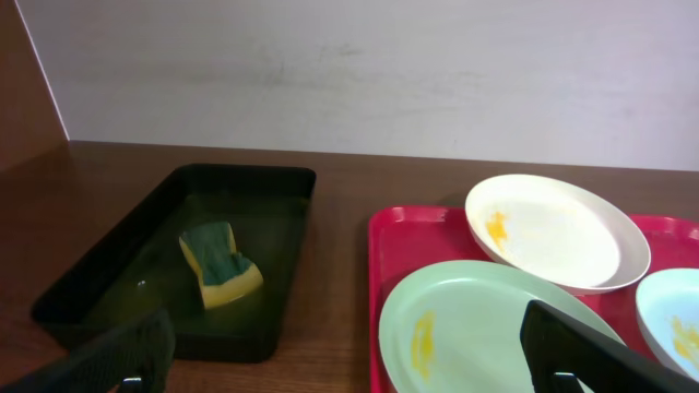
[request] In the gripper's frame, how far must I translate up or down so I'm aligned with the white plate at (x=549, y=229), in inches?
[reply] Go 5.7 in down.
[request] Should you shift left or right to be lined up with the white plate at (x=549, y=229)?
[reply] That's right.
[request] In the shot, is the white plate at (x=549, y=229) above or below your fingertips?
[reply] In the shot, the white plate at (x=549, y=229) is above the fingertips.
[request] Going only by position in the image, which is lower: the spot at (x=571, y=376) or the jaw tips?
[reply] In the image, the spot at (x=571, y=376) appears lower than the jaw tips.
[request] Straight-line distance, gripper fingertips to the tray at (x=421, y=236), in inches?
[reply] Looks like 13.1 in.
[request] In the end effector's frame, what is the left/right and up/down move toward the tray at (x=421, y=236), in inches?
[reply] Go 3.3 in right and 6.0 in down.
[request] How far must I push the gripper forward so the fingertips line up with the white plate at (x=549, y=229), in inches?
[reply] 11.3 in from the fingertips.
